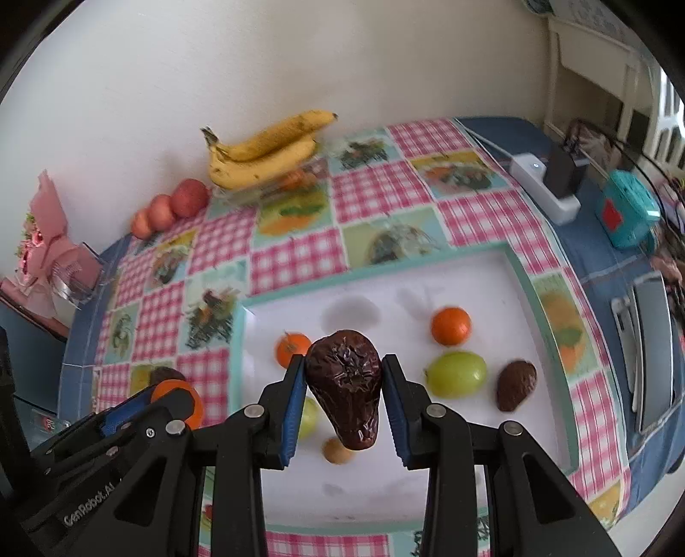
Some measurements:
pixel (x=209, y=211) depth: 44.0 cm
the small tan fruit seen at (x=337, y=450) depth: 18.0 cm
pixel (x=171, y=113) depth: 33.5 cm
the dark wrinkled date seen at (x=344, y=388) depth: 10.1 cm
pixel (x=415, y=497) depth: 16.3 cm
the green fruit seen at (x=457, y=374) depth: 17.6 cm
